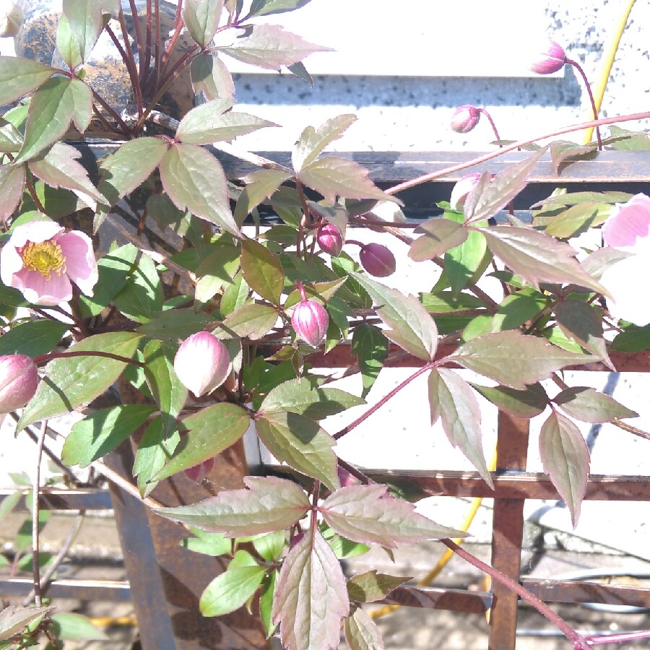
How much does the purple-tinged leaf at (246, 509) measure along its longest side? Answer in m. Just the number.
0.063
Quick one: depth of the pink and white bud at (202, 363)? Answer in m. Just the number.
0.399
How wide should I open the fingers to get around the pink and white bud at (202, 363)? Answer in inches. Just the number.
0.9
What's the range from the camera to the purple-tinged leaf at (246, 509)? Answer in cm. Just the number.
40.0
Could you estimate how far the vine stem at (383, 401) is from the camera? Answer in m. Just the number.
0.430
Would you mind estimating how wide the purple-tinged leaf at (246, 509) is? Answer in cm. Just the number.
2.3
